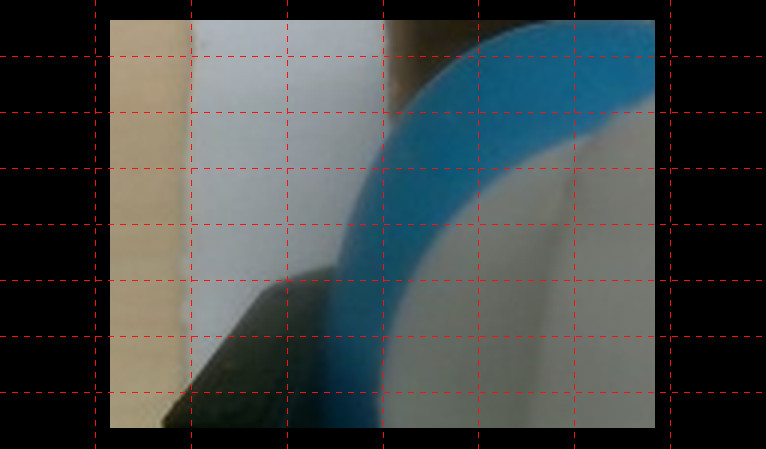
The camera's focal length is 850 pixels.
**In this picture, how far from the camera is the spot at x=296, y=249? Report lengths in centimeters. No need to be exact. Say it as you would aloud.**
forty-seven centimetres

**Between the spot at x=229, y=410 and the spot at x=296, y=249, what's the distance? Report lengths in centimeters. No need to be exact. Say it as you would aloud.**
forty centimetres

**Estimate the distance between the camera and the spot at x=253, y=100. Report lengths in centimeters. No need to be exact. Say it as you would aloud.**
forty-nine centimetres

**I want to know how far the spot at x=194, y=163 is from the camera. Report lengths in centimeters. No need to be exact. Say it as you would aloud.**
forty-nine centimetres

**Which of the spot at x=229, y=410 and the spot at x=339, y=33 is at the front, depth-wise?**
the spot at x=229, y=410

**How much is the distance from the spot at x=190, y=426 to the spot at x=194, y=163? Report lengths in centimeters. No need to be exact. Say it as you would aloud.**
forty-three centimetres

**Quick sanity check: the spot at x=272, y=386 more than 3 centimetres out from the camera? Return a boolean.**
true

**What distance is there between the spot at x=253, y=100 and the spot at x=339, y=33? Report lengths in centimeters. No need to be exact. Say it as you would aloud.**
six centimetres

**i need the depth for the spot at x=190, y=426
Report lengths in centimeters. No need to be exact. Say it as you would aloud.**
seven centimetres

